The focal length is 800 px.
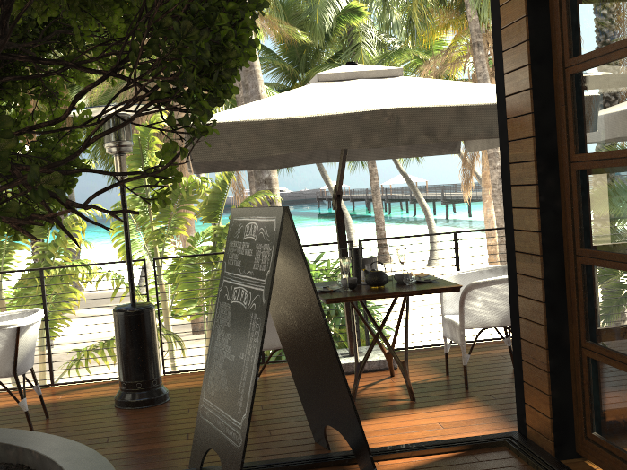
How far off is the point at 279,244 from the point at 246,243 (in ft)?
1.41

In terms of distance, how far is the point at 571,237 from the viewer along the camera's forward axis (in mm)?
3907

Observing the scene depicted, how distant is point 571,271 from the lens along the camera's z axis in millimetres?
3940

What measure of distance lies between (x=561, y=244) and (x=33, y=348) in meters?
3.44

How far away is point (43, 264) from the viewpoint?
10698 millimetres

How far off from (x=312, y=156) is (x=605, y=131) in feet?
11.5

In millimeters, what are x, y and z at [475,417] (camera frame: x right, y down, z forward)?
(984, 1109, 4869)

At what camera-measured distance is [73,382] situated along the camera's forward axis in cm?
652

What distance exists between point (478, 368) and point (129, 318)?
264cm

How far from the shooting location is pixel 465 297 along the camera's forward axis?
5447 mm

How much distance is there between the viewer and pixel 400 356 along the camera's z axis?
6712mm

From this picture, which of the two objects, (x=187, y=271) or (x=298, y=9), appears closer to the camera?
(x=187, y=271)

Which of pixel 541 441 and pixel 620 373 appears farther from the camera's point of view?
pixel 541 441

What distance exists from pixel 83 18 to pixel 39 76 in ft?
0.59

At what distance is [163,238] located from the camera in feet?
42.9

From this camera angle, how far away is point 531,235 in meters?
4.07

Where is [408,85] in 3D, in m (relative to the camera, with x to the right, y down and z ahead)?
(0.60, -0.95, 5.10)

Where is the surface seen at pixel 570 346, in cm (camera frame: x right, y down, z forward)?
(128, 56, 402)

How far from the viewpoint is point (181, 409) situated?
552 centimetres

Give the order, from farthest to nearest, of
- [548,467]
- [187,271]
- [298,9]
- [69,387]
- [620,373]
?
[298,9] → [187,271] → [69,387] → [548,467] → [620,373]

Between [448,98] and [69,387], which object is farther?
[69,387]

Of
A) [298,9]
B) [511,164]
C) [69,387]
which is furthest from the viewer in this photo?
[298,9]

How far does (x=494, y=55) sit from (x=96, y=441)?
130 inches
